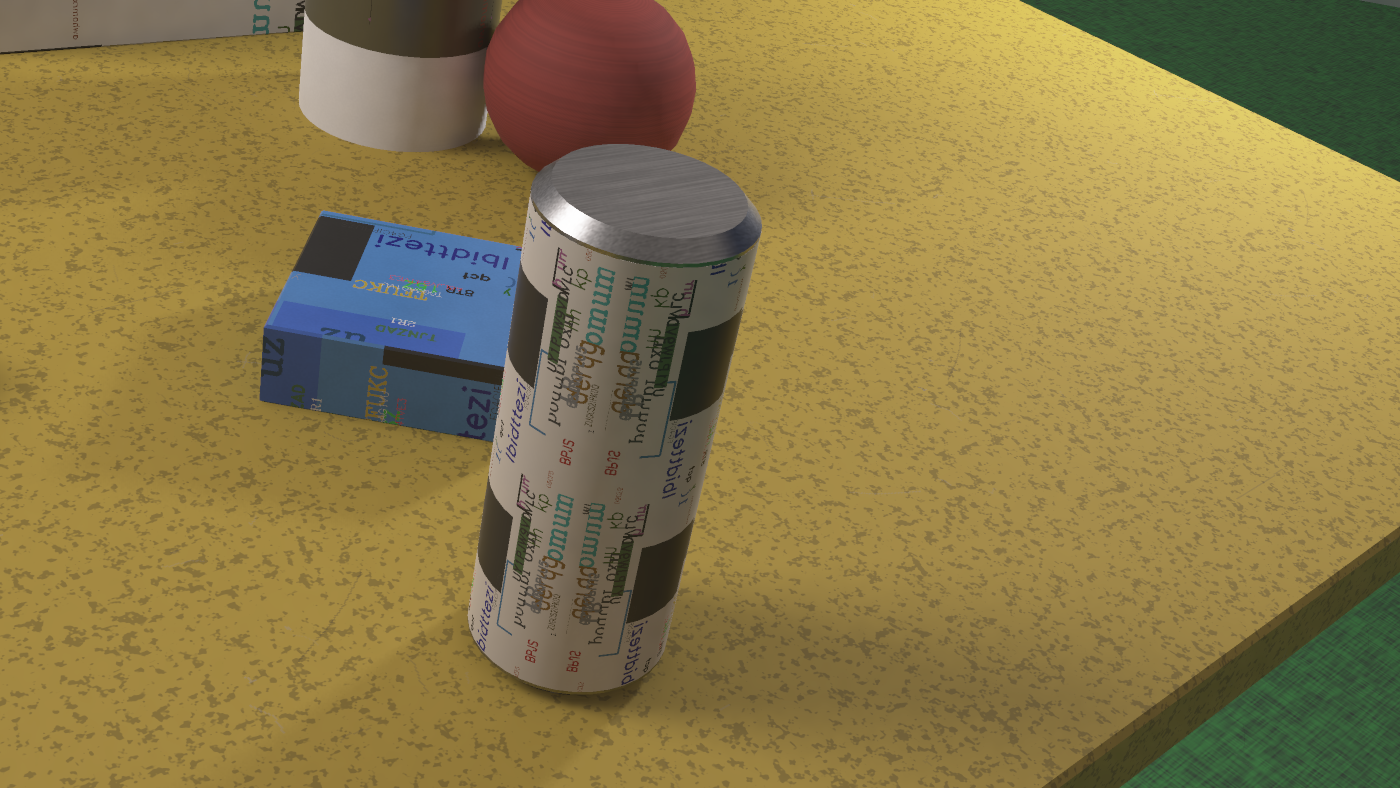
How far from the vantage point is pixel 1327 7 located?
12.691ft

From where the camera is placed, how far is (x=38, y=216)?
0.592 metres

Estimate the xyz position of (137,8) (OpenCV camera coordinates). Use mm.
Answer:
(-230, -157, 711)

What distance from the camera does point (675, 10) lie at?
86.9 cm

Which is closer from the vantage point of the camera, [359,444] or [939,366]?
[359,444]

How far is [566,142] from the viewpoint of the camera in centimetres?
64.9

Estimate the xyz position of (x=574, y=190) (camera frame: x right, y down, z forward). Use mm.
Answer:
(-28, -45, 385)

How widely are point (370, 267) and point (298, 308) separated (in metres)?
0.035

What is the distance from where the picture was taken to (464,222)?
2.116 feet

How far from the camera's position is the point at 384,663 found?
44.3cm

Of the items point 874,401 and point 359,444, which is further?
point 874,401

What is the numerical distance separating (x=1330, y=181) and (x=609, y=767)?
22.14 inches

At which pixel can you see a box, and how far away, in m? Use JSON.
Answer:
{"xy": [393, 326], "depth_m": 0.524}

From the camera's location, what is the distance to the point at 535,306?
391 mm

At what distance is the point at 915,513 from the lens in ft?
1.778

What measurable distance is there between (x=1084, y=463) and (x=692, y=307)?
0.804ft

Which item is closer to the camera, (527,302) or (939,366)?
(527,302)

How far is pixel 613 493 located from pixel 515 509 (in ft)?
0.089
